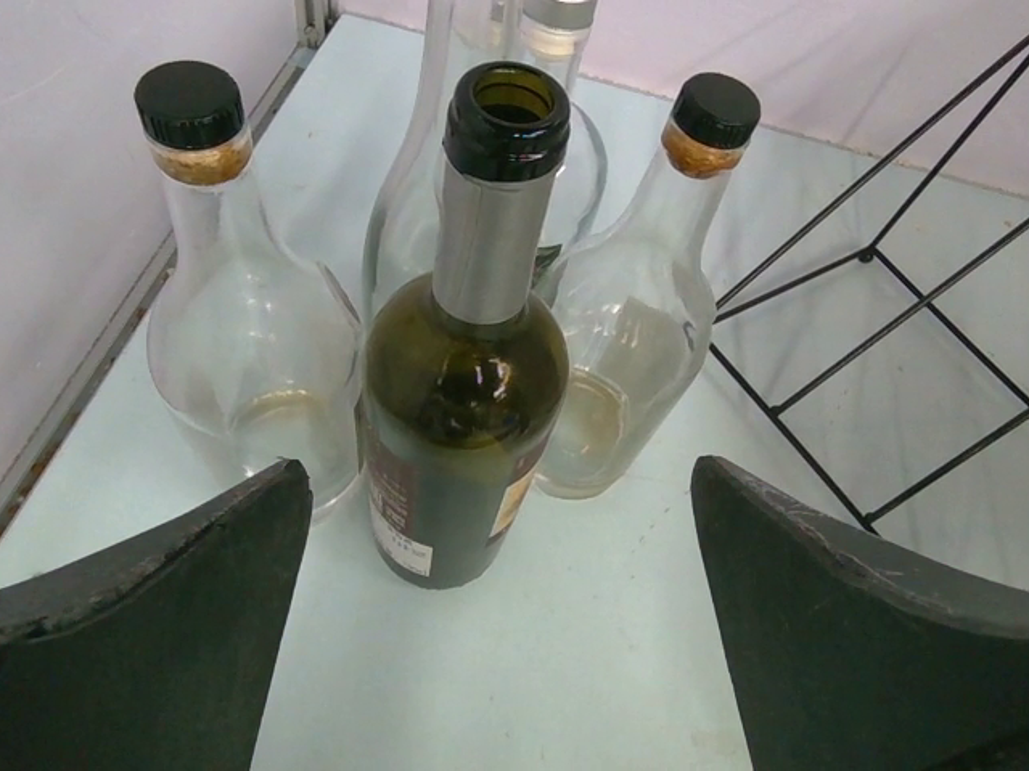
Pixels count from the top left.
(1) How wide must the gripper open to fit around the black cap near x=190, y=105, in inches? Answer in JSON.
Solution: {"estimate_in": 1.1}
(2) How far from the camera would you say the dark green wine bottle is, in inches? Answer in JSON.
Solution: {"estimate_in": 8.7}
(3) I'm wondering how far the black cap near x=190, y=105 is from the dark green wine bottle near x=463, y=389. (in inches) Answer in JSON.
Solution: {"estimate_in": 4.4}
